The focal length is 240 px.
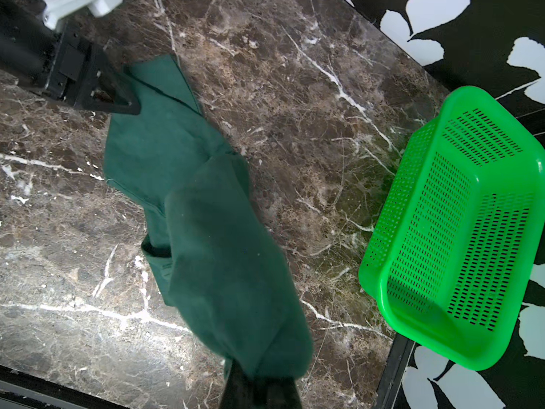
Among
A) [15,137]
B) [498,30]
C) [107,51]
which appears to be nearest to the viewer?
[15,137]

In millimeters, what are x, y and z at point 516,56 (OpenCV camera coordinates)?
(400, -225, 438)

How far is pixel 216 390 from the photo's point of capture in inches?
13.85

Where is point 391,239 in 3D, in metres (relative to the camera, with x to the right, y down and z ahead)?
(0.171, 0.049, 0.367)

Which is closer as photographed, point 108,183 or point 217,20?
point 108,183

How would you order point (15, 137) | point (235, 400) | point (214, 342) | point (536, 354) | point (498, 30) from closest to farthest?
point (235, 400), point (214, 342), point (15, 137), point (536, 354), point (498, 30)

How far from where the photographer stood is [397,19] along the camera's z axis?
0.47 m

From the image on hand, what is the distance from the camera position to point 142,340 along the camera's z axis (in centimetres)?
32.4

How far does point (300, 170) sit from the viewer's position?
0.42 metres

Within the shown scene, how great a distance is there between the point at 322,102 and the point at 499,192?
38.9 cm

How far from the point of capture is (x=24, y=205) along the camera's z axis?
29.1 cm

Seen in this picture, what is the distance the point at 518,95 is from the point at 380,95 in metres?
0.25

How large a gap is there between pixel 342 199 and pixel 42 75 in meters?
0.42

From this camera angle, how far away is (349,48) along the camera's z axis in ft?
1.52

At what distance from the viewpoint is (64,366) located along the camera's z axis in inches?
11.53

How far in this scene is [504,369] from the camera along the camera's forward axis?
39.8 centimetres

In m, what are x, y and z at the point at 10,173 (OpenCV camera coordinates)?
(-0.331, -0.037, 0.288)

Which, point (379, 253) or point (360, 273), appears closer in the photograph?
point (379, 253)

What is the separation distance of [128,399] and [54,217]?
0.25m

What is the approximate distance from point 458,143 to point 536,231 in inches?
7.19

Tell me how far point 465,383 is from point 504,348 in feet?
0.28

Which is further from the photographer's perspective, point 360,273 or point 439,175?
point 439,175

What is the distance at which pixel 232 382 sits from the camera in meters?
0.07
